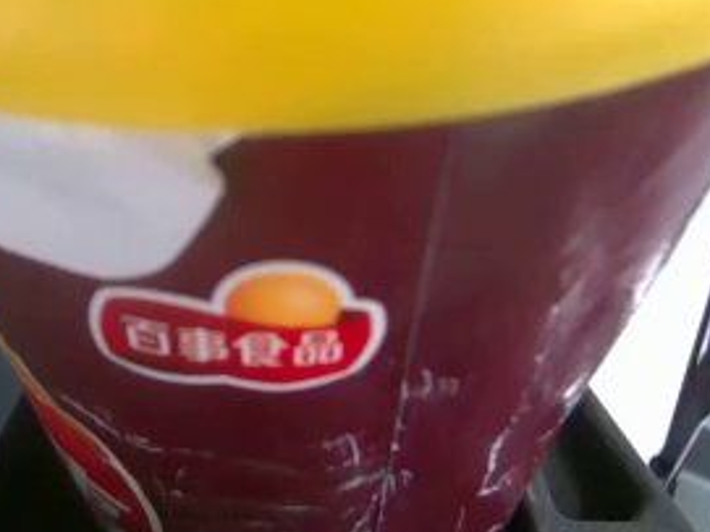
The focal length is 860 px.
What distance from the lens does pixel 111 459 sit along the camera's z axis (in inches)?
2.34

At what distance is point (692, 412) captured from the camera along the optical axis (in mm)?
447

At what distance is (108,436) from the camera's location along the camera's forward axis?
0.188 ft

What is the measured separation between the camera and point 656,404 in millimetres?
471

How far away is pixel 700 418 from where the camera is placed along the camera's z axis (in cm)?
43.4

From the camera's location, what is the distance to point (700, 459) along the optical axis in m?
0.43

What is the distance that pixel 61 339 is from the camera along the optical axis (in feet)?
0.17

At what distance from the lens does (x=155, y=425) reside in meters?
0.06
